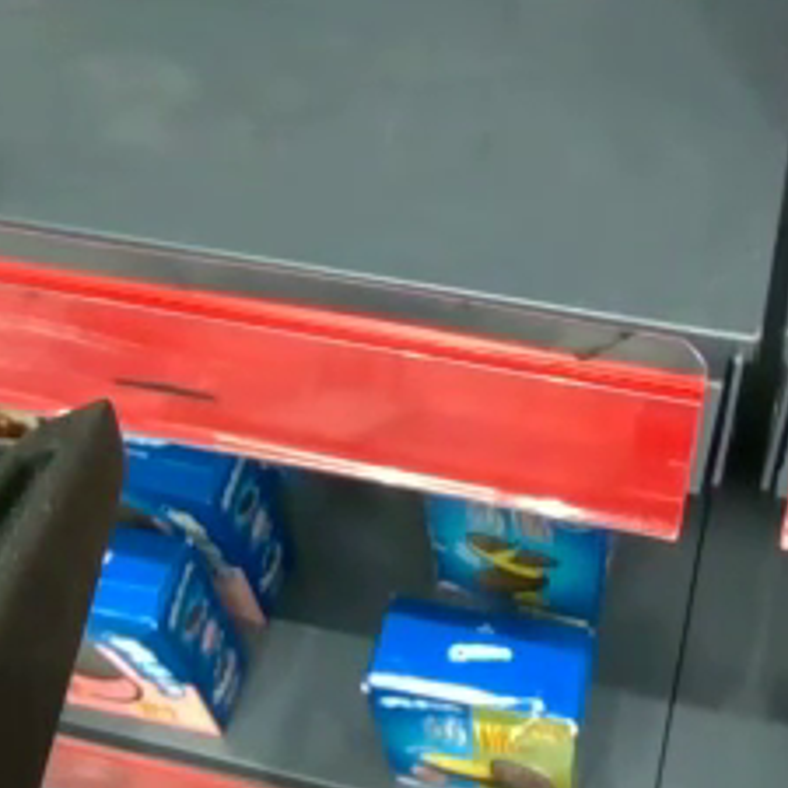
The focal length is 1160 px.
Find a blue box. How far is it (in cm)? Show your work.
Position in the image: (481, 674)
Edges: (364, 690), (582, 720)
Apparent size = √((582 − 364)² + (720 − 690)²) = 220 px
Actual size ≈ 9.9 cm
Depth = focal length × actual size ÷ apparent size = 1160 × 9.9 ÷ 220 = 52.2 cm
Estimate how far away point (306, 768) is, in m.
0.61
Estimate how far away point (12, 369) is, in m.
0.29
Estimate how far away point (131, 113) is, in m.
0.30
